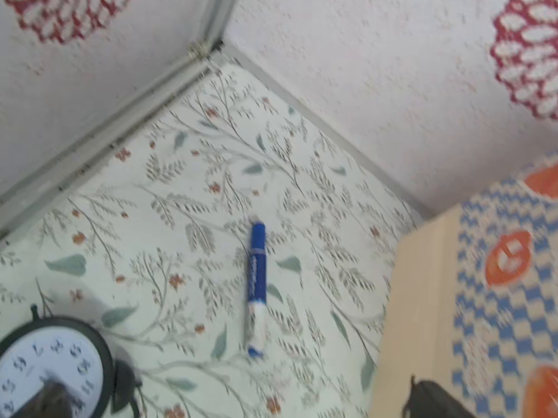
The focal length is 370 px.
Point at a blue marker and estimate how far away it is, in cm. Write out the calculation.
Location: (255, 280)
Endpoints: (257, 222), (257, 357)
Size in the image = 357 − 222 = 135 px
Real size ≈ 12.9 cm
Depth = focal length × real size ÷ size in the image = 370 × 12.9 ÷ 135 = 35.4 cm
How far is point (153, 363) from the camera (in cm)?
31.8
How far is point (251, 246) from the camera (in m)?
0.400
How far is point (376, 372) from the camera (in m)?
0.395
